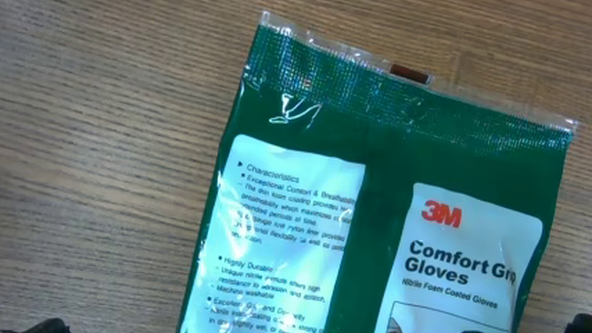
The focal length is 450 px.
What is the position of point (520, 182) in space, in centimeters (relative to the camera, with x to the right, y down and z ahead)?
(9.2, 0.7, 17.8)

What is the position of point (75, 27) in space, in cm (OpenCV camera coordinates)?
(-8.3, -5.3, 17.9)

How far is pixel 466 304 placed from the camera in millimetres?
170

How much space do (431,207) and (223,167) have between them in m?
0.080

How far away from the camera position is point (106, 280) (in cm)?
17.5

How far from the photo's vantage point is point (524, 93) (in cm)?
19.0

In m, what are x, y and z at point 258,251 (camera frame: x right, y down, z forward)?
(-0.013, 0.031, 0.166)

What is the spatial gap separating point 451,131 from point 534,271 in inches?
2.77

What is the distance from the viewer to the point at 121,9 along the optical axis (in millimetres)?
180

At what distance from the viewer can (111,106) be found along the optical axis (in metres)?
0.178

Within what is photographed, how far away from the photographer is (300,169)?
0.552ft

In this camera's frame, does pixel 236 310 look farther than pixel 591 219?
No

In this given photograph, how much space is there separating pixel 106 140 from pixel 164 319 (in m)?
0.072

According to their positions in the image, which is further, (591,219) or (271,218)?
(591,219)

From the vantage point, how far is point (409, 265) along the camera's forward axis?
6.66 inches

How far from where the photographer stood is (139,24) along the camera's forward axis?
180 mm

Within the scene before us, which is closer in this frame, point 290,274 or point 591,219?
point 290,274

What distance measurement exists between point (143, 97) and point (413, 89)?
105 mm

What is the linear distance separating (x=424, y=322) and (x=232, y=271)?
0.076m

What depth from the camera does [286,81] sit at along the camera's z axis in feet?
0.561
